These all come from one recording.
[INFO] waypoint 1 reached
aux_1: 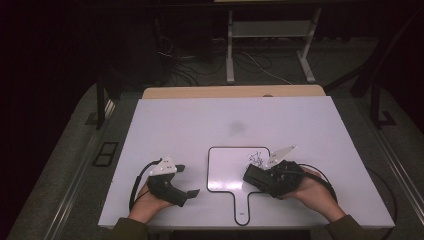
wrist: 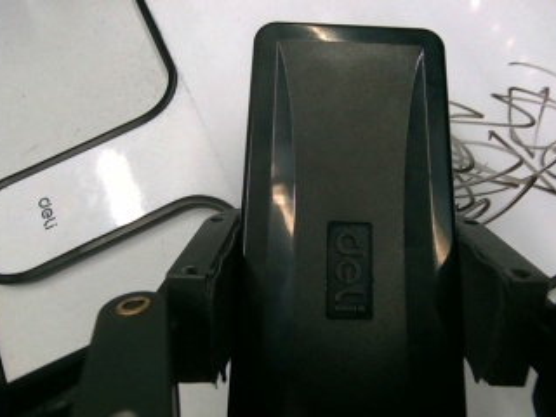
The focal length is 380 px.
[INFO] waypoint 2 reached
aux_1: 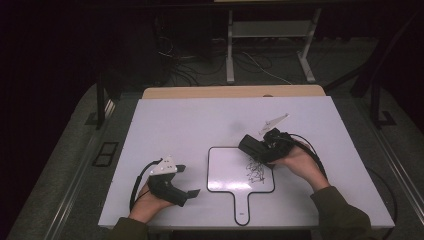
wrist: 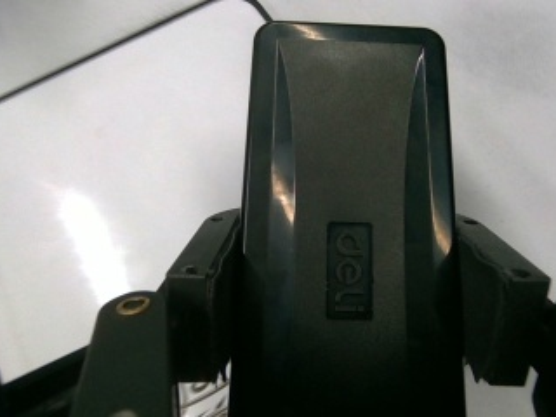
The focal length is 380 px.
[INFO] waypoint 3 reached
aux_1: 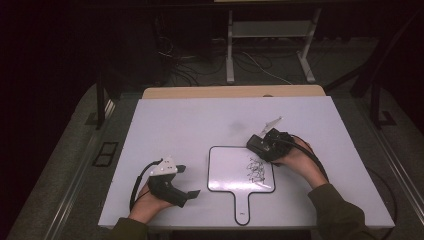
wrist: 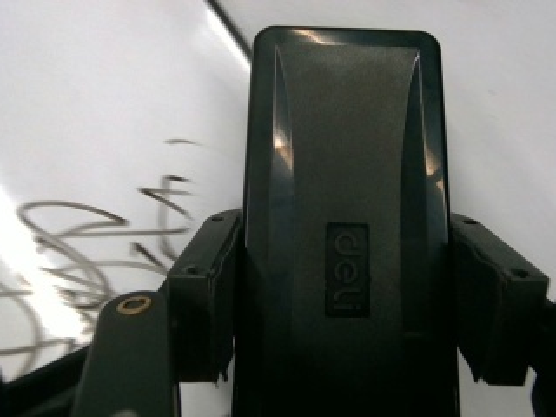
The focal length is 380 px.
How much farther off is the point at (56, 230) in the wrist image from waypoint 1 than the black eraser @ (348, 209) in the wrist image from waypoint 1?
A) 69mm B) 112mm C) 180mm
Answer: A)
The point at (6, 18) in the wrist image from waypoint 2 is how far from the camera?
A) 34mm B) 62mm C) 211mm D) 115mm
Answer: C)
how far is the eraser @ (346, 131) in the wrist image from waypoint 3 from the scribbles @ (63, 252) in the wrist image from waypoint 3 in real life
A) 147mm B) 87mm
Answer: B)
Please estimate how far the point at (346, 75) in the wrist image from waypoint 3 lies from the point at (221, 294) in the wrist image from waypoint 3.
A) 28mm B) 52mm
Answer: B)
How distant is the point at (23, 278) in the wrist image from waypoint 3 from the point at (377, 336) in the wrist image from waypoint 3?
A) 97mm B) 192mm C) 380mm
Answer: A)
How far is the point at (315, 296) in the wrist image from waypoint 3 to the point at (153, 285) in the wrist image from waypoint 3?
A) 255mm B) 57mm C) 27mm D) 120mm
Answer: B)
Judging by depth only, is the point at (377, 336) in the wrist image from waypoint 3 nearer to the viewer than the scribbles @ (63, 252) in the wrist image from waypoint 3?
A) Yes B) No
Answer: A)
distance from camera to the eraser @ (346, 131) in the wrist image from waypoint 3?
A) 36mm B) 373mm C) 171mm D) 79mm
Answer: D)
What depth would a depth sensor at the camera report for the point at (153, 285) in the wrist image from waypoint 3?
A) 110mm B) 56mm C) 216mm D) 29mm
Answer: A)
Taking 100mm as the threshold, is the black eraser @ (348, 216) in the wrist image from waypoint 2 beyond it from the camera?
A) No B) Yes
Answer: A)
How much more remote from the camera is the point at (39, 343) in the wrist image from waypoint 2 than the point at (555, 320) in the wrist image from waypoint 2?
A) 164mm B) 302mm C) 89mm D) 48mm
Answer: C)
